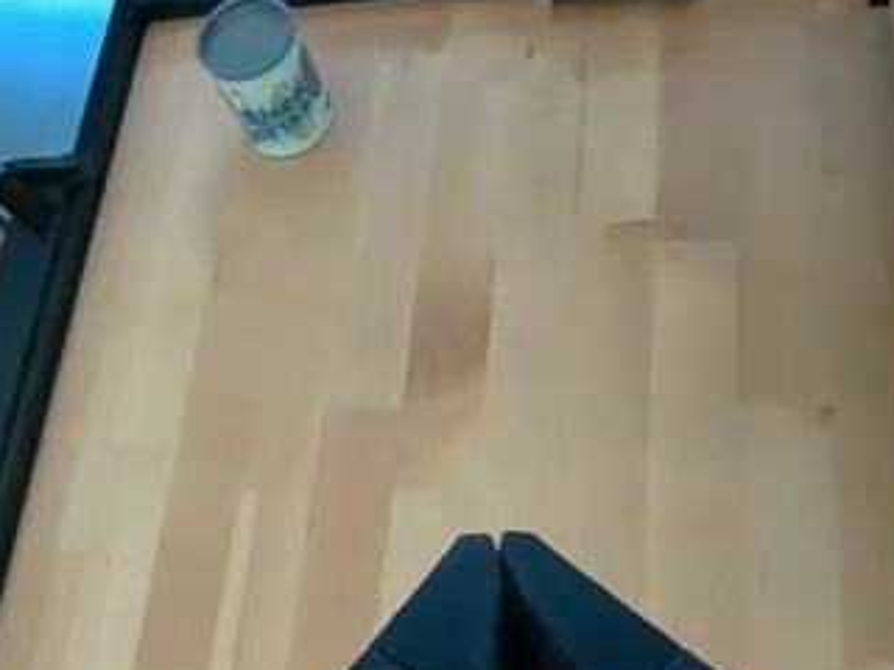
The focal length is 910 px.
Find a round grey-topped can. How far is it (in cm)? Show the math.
Position in the image: (258, 60)
Edge pixels: (227, 0), (303, 152)
Span in the image = √((303 - 227)² + (152 - 0)²) = 170 px
Physical span ≈ 10.4 cm
Depth = focal length × physical span / span in the image = 910 × 10.4 / 170 = 55.7 cm
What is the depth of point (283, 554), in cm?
52.1
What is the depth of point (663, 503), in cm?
47.8
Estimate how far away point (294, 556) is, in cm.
51.9
